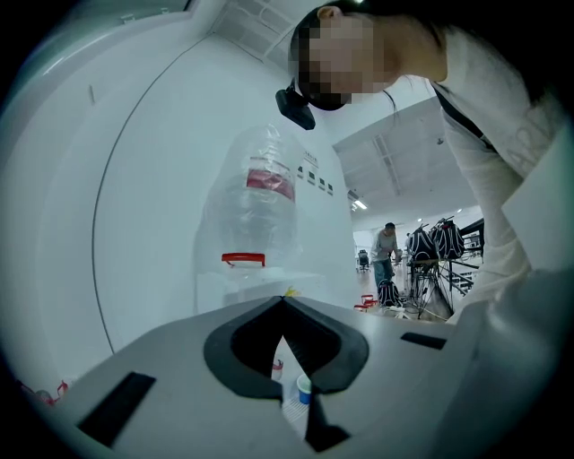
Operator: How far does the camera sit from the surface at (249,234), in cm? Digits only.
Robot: 34.8
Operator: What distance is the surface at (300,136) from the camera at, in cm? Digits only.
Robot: 95.5
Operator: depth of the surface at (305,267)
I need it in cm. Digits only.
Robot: 74.5
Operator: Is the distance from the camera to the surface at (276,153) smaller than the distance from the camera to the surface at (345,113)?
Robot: yes
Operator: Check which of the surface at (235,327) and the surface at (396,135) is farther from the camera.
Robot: surface at (396,135)
